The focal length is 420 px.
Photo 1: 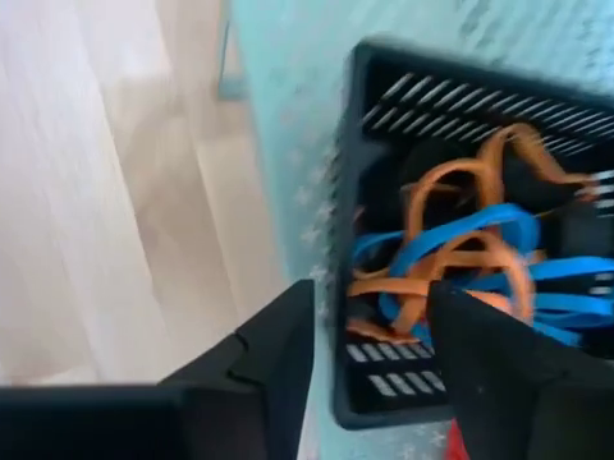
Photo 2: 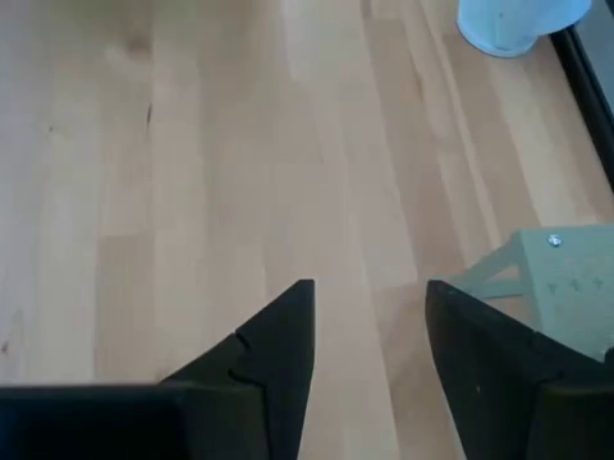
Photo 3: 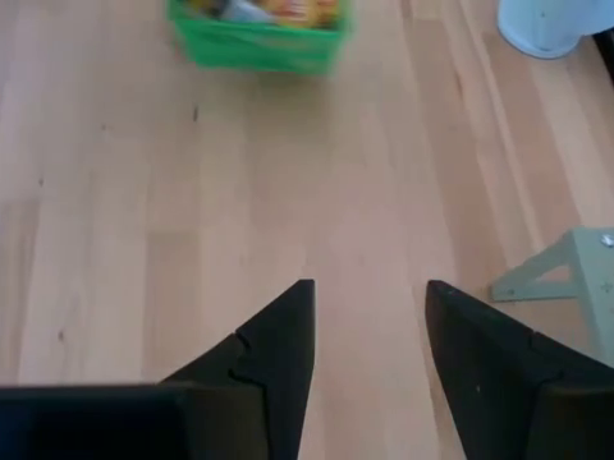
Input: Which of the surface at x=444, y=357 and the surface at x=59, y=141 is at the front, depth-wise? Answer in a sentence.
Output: The surface at x=444, y=357 is nearer the lens.
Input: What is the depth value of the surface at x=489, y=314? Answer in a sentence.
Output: I'd say 8.2cm.
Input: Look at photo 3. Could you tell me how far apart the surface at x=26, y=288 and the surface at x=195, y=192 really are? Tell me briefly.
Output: Straight line: 16.0cm.
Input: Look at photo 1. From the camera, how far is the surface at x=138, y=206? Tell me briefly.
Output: Approximately 28.0cm.
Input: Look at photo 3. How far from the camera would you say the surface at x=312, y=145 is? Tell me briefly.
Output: Close to 42.2cm.
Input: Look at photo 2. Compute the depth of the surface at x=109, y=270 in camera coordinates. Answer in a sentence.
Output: I'd estimate 36.7cm.
